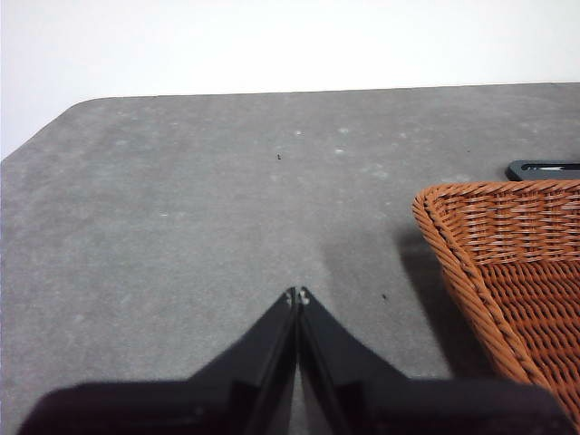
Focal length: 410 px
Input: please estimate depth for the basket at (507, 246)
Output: The distance between the lens and the basket at (507, 246) is 315 mm.
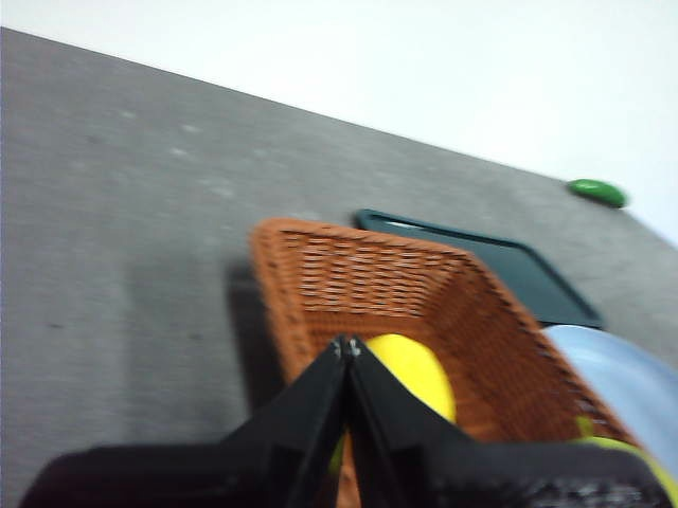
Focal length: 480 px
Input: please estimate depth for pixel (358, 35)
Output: The distance between the lens and pixel (358, 35) is 748 mm.
